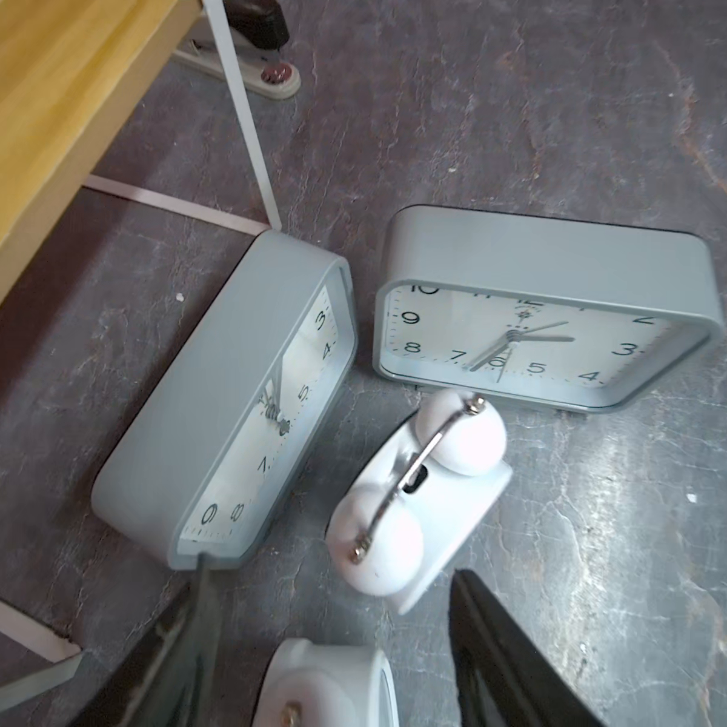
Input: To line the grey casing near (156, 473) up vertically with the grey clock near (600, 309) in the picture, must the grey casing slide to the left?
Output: no
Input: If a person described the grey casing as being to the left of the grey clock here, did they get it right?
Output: yes
